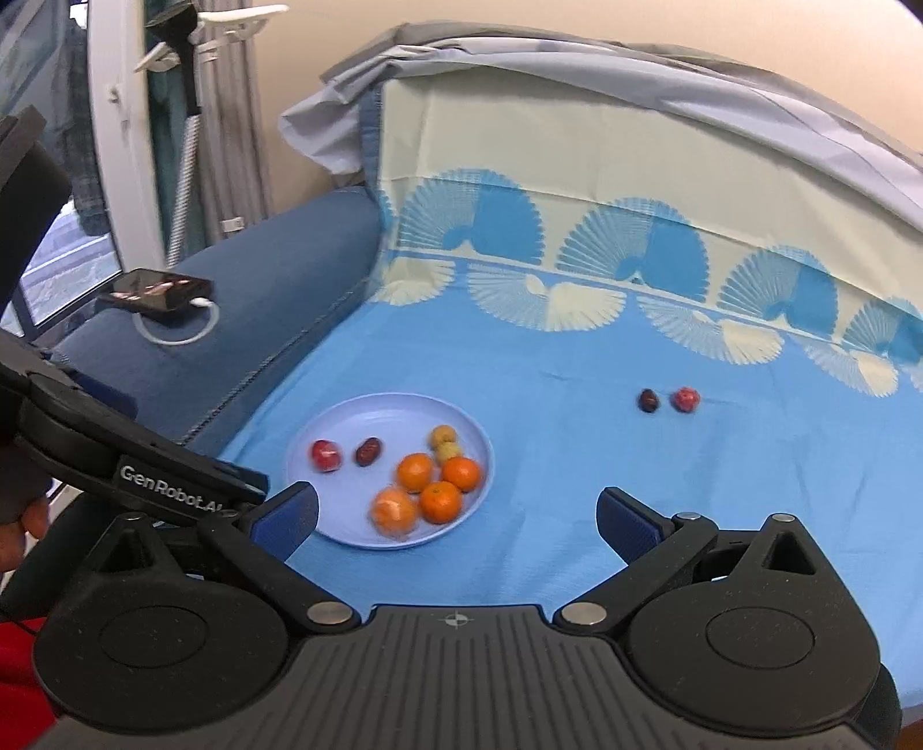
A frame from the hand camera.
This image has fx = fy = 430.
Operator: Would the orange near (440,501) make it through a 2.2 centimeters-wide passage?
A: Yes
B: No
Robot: B
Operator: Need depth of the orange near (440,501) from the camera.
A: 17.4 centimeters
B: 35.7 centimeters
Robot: B
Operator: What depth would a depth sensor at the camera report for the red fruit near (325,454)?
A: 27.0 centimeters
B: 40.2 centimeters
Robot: B
